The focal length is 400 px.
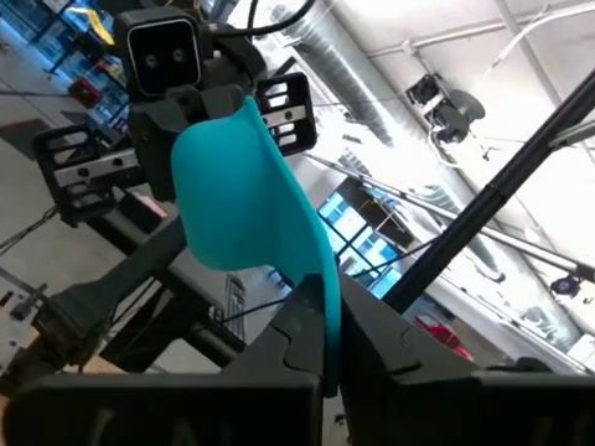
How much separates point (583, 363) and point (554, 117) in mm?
4673

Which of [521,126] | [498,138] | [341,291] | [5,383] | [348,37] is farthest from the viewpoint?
[348,37]

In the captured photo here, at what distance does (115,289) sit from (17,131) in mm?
4331

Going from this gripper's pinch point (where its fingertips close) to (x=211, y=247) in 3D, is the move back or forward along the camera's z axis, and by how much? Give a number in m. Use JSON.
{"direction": "forward", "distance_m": 0.035}

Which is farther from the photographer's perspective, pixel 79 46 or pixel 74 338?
pixel 79 46

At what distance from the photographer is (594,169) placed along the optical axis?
252.1cm

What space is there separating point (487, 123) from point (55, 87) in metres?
4.936

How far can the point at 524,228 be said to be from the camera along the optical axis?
3644 millimetres

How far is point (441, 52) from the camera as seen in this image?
309.8cm

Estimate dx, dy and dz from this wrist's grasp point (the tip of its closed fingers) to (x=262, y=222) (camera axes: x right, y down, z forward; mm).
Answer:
(-19, -20, 31)

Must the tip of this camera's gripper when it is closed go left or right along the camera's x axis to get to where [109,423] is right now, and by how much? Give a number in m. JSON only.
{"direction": "left", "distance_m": 0.024}

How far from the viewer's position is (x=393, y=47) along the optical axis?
139.10 inches

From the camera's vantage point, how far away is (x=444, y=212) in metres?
3.952

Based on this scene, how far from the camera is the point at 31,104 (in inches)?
190.55

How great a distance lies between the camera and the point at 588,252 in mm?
3190

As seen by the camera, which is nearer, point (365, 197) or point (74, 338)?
point (74, 338)

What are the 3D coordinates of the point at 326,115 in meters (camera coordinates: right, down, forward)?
(0.338, -1.257, 4.733)

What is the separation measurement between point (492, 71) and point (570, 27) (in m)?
0.649

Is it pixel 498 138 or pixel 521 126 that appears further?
pixel 498 138

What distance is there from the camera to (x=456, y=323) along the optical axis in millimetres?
4416

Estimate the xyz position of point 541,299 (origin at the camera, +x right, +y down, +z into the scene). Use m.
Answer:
(2.502, 0.785, 4.162)

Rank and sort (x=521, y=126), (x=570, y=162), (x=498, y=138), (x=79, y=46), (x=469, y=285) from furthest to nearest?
1. (x=79, y=46)
2. (x=469, y=285)
3. (x=498, y=138)
4. (x=521, y=126)
5. (x=570, y=162)

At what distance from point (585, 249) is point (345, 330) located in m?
3.846

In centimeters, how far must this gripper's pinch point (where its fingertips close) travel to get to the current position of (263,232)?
4.1

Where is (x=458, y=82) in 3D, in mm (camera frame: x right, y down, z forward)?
(1262, -1108, 3193)

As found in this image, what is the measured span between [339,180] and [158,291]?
393.5 cm

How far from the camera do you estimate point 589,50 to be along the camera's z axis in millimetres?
2174
